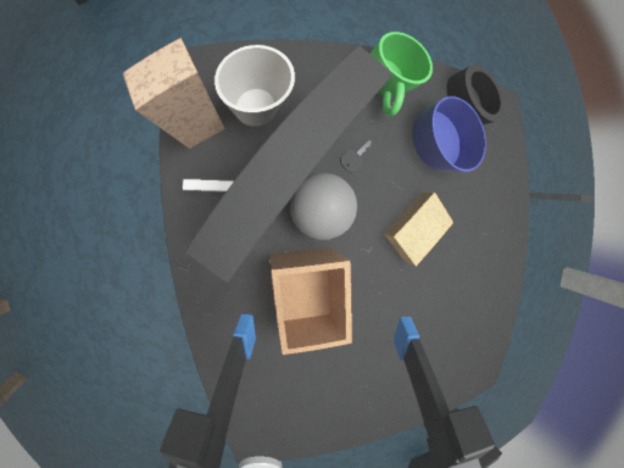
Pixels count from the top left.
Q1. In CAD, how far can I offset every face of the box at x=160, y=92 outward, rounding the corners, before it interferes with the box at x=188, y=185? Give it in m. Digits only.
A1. 0.04

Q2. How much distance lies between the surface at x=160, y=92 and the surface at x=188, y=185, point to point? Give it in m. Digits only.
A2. 0.13

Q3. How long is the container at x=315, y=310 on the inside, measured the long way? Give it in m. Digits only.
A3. 0.08

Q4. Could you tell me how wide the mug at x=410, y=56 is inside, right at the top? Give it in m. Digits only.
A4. 0.07

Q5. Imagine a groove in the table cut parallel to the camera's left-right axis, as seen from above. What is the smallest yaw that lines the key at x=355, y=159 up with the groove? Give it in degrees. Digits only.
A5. 45

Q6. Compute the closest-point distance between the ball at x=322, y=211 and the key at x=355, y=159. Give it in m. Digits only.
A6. 0.03

